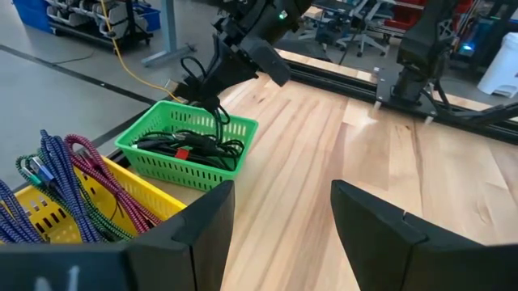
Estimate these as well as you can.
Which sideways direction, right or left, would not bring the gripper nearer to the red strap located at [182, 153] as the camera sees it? right
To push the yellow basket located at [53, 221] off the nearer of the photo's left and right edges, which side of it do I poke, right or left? right
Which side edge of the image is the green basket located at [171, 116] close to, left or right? left
